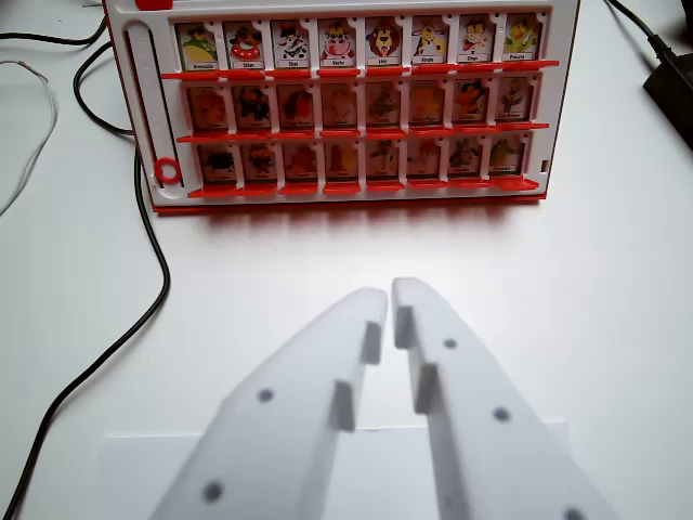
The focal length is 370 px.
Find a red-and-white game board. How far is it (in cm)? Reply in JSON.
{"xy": [347, 108], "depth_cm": 27.4}
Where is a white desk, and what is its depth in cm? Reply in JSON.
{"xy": [585, 260], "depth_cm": 28.1}
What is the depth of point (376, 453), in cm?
22.8
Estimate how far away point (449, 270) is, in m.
0.280
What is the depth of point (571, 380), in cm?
24.6
